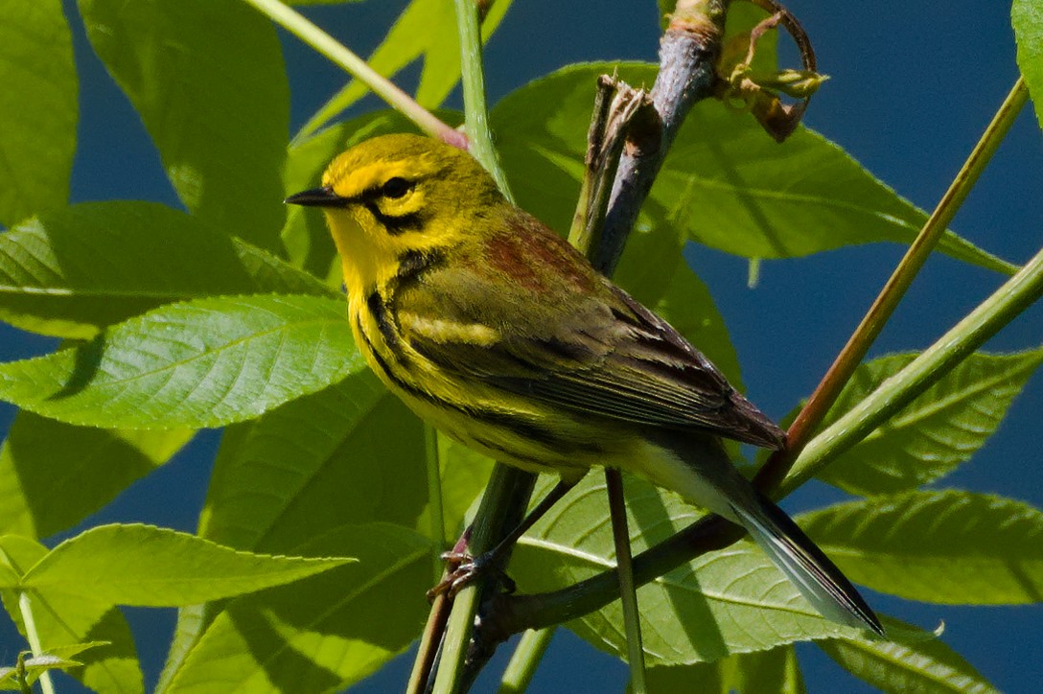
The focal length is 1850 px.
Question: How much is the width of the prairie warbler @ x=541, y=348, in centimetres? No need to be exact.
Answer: I'd estimate 3 centimetres.

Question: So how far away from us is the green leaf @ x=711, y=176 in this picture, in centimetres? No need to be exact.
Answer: Close to 28 centimetres.

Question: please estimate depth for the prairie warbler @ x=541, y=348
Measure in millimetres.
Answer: Around 290 millimetres.

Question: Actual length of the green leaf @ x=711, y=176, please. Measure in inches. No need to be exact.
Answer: About 3 inches.

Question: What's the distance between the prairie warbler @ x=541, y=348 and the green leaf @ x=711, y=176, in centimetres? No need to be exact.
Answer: About 4 centimetres, straight-line.

